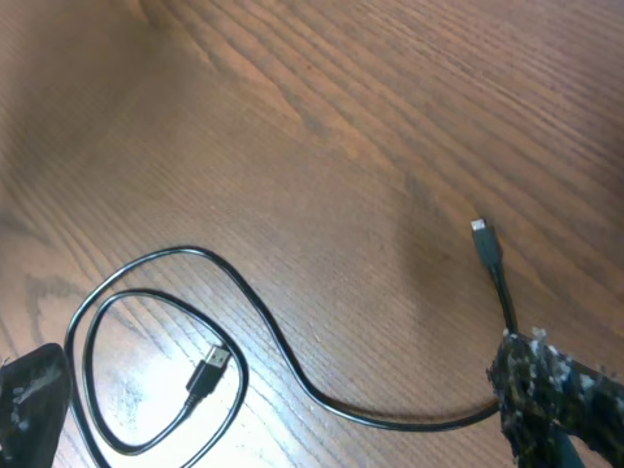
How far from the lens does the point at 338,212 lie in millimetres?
276

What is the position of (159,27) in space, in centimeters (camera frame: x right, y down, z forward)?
(-12.1, -16.4, 32.2)

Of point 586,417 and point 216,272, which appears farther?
point 216,272

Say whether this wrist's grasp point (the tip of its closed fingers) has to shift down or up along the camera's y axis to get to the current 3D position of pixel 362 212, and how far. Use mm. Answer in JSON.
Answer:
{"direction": "up", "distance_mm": 48}

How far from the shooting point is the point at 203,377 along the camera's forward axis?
0.873 ft

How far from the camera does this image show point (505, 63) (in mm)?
280

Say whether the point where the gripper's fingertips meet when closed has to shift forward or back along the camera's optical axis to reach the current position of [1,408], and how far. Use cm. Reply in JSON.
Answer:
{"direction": "back", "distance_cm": 2.8}

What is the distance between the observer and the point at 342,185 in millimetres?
279

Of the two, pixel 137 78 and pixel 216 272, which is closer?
pixel 216 272

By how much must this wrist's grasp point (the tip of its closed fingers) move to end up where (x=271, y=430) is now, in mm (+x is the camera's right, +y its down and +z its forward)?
(-16, 86, 162)

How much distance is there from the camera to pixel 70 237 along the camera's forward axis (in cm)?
29.9

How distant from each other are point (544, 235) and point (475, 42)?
0.132 metres

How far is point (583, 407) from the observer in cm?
7.4

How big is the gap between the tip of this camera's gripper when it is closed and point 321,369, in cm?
17.2

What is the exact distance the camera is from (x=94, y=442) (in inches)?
10.56

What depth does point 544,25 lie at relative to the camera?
28.1cm

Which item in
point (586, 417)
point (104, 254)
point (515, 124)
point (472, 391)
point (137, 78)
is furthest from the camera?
point (137, 78)

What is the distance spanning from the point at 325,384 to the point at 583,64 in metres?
0.251

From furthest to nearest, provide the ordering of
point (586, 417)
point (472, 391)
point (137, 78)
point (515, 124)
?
point (137, 78) → point (515, 124) → point (472, 391) → point (586, 417)

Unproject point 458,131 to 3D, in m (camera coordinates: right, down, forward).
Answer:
(0.091, -0.064, 0.275)

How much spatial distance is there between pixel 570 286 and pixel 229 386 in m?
0.208

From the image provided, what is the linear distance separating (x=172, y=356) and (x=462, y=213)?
20.6 cm

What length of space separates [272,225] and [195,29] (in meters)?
0.169

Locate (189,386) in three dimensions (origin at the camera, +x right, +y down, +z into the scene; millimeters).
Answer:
(-80, 99, 266)

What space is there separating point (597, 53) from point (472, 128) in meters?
0.085

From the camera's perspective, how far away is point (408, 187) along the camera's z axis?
0.273m

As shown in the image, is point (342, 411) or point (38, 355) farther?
point (342, 411)
